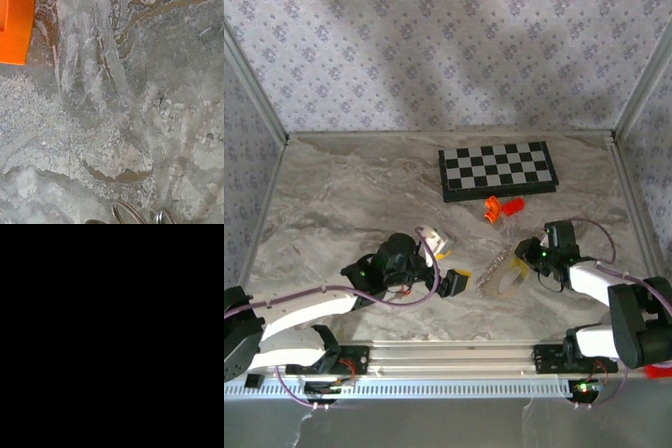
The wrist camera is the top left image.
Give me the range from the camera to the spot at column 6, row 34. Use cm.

Estimated at 16.1 cm.

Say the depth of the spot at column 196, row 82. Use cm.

That's 9.6 cm.

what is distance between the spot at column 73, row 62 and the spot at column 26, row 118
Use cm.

~5.0 cm

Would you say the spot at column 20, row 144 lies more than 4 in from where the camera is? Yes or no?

yes

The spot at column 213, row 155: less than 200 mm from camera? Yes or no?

yes

